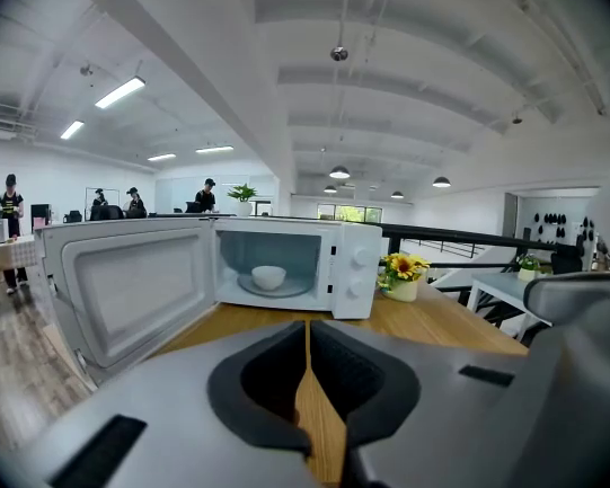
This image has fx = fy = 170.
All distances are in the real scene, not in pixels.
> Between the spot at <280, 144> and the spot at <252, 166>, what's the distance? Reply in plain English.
Straight-line distance, the spot at <280, 144> to the spot at <252, 166>: 1.51 m.
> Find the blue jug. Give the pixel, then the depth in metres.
I can't spot any blue jug.
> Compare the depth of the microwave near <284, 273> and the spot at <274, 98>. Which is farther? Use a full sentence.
Between the microwave near <284, 273> and the spot at <274, 98>, the object deeper in the scene is the spot at <274, 98>.
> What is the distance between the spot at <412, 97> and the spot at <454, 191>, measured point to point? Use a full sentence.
The real-world distance between the spot at <412, 97> and the spot at <454, 191> is approximately 3.70 m.
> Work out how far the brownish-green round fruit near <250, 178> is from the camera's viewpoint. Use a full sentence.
I can't answer that: there isn't a brownish-green round fruit in the photo.
